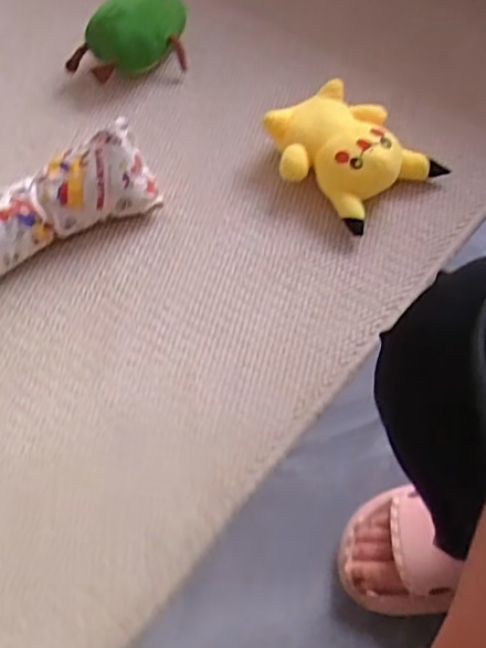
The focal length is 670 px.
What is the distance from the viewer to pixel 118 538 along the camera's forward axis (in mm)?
631

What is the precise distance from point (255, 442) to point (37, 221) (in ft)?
1.308

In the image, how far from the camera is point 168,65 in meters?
1.119

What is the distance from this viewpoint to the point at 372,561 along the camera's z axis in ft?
2.070

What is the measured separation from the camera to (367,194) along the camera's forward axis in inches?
35.52

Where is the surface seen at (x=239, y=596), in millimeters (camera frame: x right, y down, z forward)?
(-4, 269, 654)

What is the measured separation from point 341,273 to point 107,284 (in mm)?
304

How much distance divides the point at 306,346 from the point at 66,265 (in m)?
0.332

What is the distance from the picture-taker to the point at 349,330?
2.646 feet

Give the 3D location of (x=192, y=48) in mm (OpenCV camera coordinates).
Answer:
(-83, -462, 1128)

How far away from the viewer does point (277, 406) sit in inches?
29.62

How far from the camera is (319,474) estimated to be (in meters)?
0.699

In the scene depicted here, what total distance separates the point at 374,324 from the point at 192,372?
22.8cm

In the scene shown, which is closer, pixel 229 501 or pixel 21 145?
pixel 229 501

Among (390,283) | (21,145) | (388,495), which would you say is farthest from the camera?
(21,145)

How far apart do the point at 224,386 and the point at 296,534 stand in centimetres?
18.9

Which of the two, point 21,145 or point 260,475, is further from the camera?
point 21,145

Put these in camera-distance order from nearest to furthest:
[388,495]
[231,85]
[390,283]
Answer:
[388,495] < [390,283] < [231,85]

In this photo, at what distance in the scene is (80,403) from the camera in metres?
0.782

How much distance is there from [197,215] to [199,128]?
0.723 feet

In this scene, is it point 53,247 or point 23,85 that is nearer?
point 53,247

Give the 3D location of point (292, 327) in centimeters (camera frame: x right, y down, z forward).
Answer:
(6.1, 0.4, 82.1)

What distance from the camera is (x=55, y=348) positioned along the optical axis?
32.20 inches
